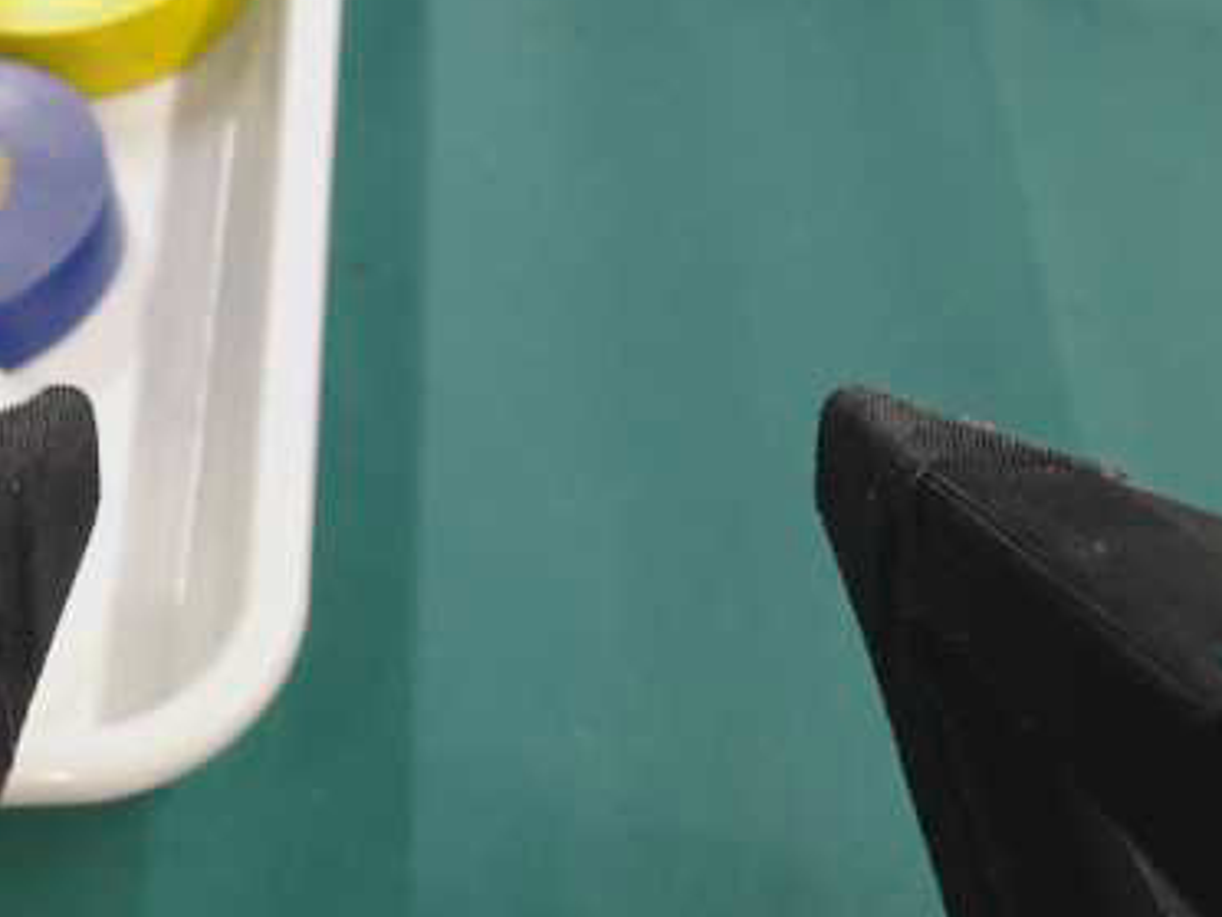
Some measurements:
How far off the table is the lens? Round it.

12 inches.

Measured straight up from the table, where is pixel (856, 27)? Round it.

0 inches.

